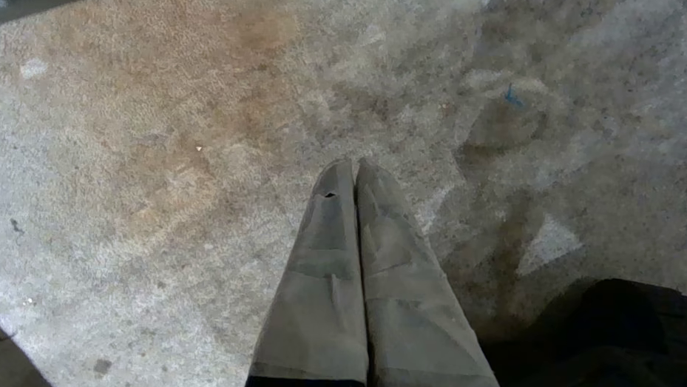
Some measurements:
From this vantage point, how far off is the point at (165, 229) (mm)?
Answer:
499
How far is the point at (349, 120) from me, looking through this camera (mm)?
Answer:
475
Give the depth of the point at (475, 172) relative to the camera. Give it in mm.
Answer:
496
